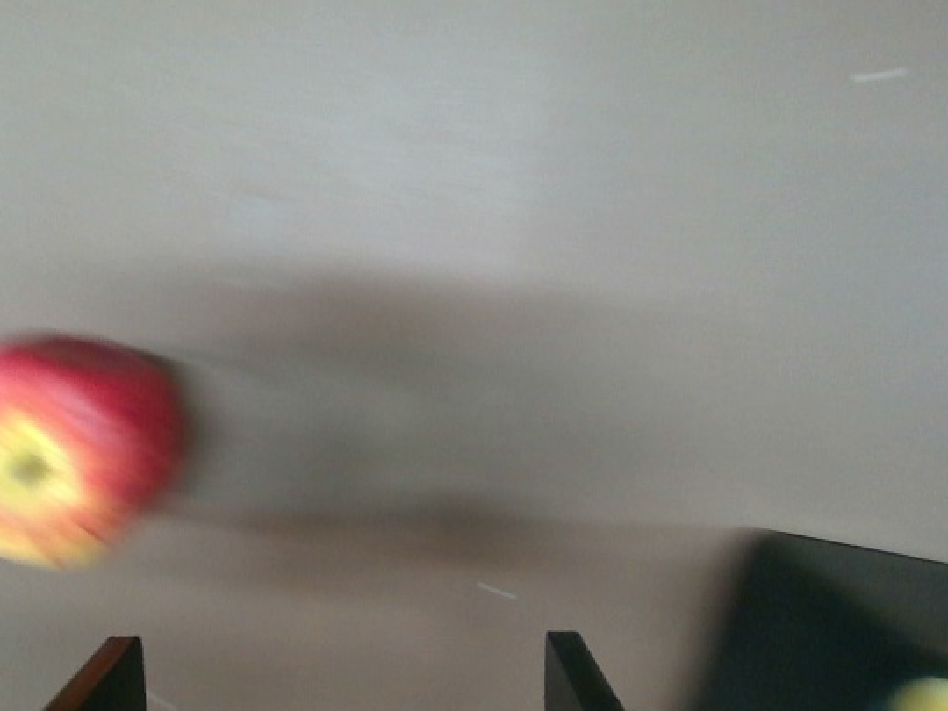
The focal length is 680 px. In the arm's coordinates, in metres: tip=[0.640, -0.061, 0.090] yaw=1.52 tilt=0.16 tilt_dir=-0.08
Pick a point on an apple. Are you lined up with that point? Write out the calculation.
Apple: pixel (43, 450)
Spot straight below the gripper: (365, 491)
Error right in the image ≈ -0.088 m
Error up in the image ≈ 0.039 m
Image right, in the arm's axes = (cos(yaw), sin(yaw)) = (cos(1.52), sin(1.52)) = (0.051, 0.999)
Image up, in the arm's axes = (-sin(yaw), cos(yaw)) = (-0.999, 0.051)
Move = error right · image right + error up · image up = -0.088 · (0.051, 0.999) + 0.039 · (-0.999, 0.051) = (-0.043, -0.086) m
New position = tip + move = (0.640, -0.061) + (-0.043, -0.086) = (0.597, -0.147) m
Distance to move = √((-0.043)² + (-0.086)²) = 0.096 m
Lined up (within 0.02 m)? 0.096 ≥ 0.02, so no
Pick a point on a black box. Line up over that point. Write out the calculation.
Black box: pixel (834, 639)
Spot straight below the gripper: (365, 491)
Error right in the image ≈ 0.143 m
Error up in the image ≈ -0.026 m
Image right, in the arm's axes = (cos(yaw), sin(yaw)) = (cos(1.52), sin(1.52)) = (0.051, 0.999)
Image up, in the arm's axes = (-sin(yaw), cos(yaw)) = (-0.999, 0.051)
Move = error right · image right + error up · image up = 0.143 · (0.051, 0.999) + (-0.026) · (-0.999, 0.051) = (0.033, 0.142) m
New position = tip + move = (0.640, -0.061) + (0.033, 0.142) = (0.673, 0.081) m
Distance to move = √(0.033² + 0.142²) = 0.146 m
Lined up before the move (within 0.02 m)? 0.146 ≥ 0.02, so no
